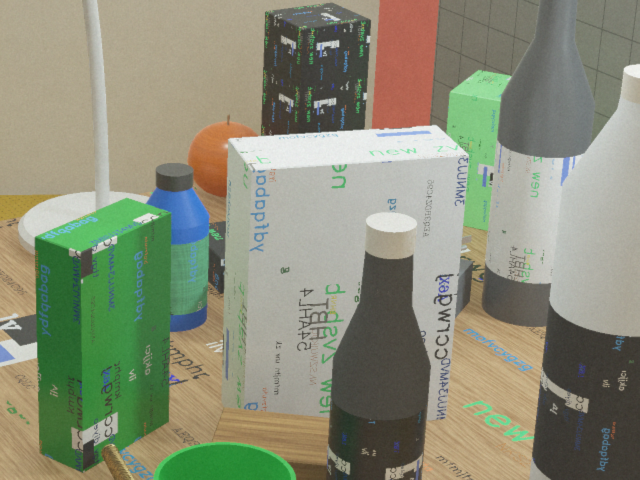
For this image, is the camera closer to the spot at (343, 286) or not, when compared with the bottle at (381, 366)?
No
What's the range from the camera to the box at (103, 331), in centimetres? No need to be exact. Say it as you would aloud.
One hundred twelve centimetres
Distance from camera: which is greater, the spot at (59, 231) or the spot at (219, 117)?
The spot at (219, 117)
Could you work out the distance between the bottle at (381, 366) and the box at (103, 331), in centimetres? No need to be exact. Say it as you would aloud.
Twenty-two centimetres
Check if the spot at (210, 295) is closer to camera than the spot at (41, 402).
No
